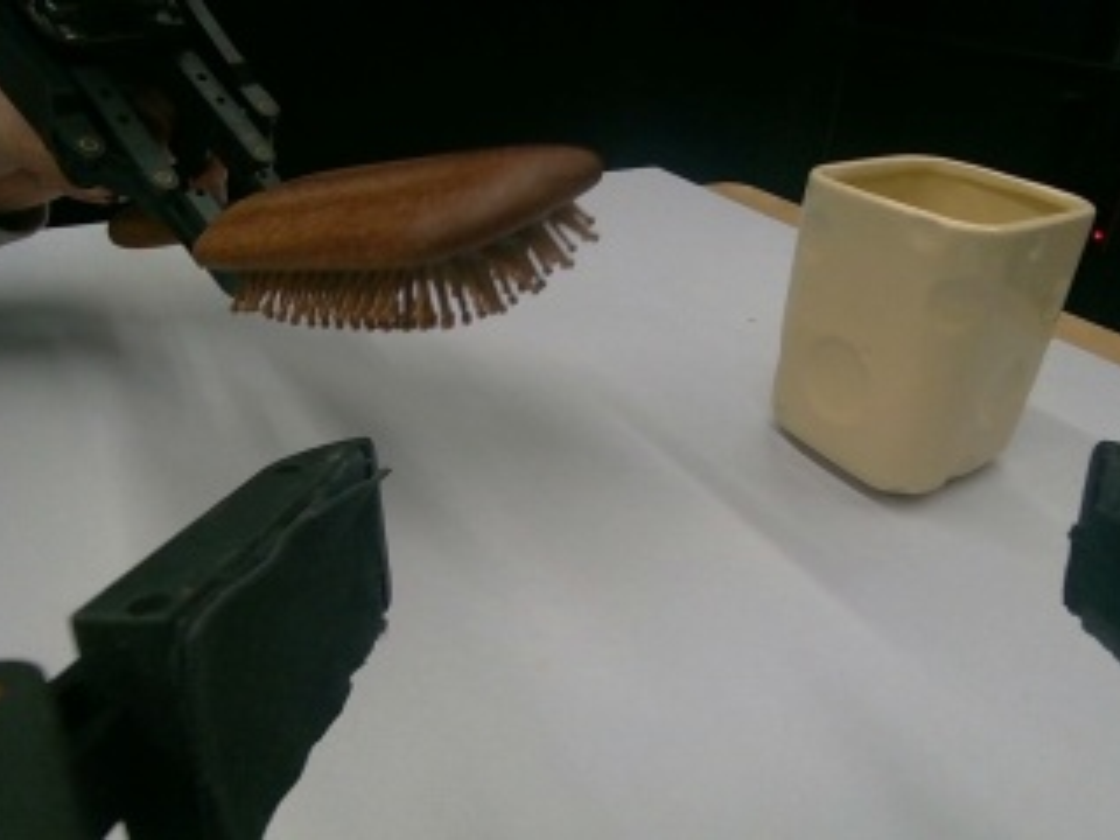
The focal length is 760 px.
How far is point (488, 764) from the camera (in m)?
0.190
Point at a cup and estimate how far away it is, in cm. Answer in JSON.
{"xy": [936, 239], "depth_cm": 23.7}
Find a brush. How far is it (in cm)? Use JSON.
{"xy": [411, 243], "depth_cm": 21.1}
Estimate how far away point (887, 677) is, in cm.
22.2
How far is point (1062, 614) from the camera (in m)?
0.249
